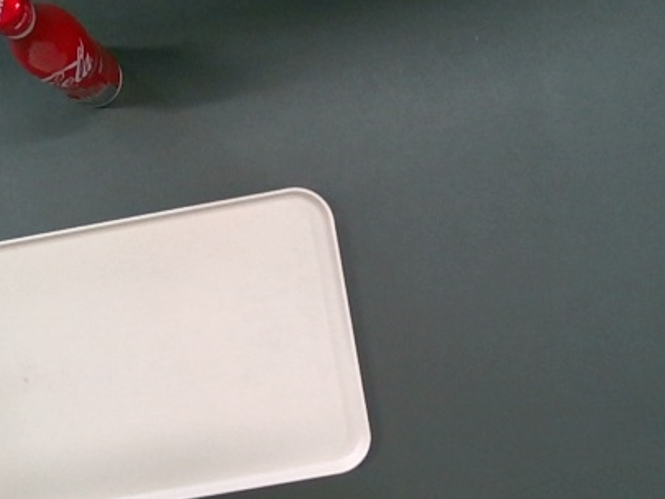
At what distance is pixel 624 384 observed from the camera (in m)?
0.601

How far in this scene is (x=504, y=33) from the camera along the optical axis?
0.587 metres

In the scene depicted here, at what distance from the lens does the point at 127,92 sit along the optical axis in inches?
22.20

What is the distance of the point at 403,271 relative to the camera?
0.584 m

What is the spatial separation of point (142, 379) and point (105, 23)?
0.320 m

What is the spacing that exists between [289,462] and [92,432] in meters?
0.187

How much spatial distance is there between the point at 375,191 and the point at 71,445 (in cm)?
36.8

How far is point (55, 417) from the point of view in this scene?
562 millimetres

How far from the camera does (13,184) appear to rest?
0.557 meters

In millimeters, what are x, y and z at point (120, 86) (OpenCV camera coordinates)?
(-187, -144, 560)

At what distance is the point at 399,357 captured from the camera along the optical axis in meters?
0.585

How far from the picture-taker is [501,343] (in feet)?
1.941

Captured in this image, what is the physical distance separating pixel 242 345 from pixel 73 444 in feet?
0.608

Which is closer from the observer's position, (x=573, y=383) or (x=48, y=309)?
(x=48, y=309)

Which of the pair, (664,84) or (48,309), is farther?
(664,84)

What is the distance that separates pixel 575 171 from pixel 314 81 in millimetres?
249

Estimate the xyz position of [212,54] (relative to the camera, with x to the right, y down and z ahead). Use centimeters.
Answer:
(-10.7, -17.1, 56.8)

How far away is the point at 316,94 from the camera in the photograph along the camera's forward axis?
57.6 centimetres

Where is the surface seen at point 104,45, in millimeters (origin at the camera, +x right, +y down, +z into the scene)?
(-202, -180, 561)

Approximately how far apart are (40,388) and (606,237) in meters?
0.540
